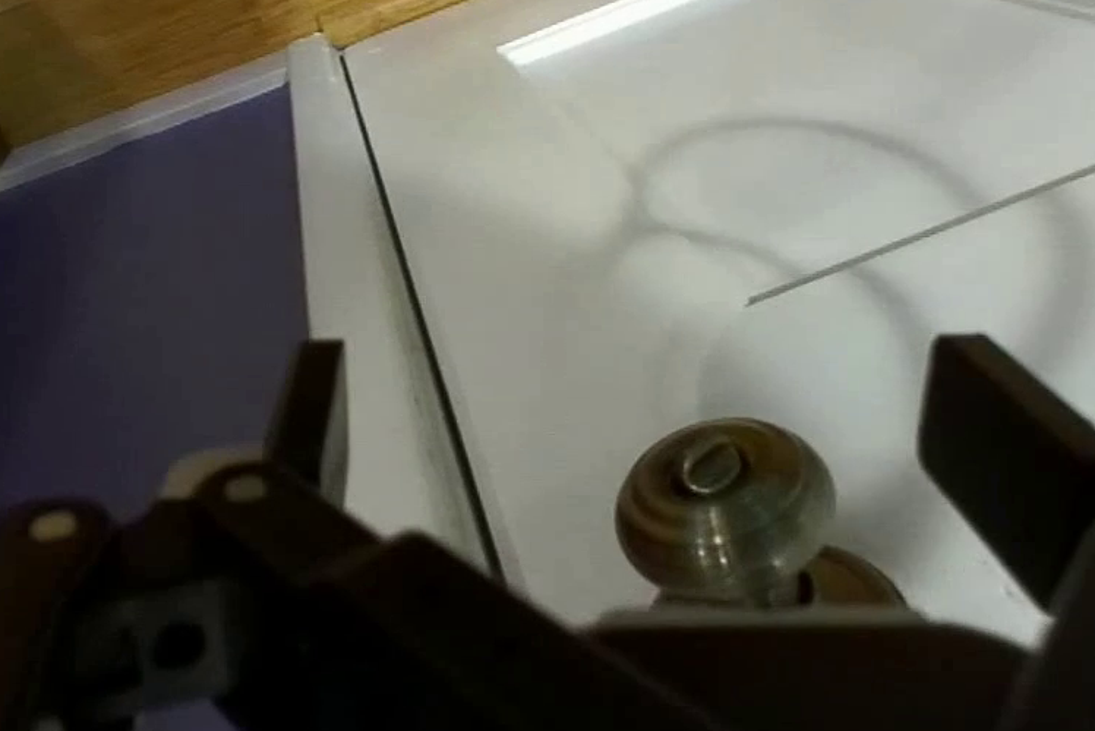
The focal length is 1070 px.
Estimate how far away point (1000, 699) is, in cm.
8.4
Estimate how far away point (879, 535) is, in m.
0.297
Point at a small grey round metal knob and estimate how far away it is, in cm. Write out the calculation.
Location: (728, 492)
Edge pixels: (618, 498), (830, 520)
Span in the image = sqrt((830 - 618)**2 + (520 - 498)**2) = 213 px
Actual span ~ 4.8 cm
Depth = focal length * actual span / span in the image = 1070 * 4.8 / 213 = 24.1 cm
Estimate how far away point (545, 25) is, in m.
0.896
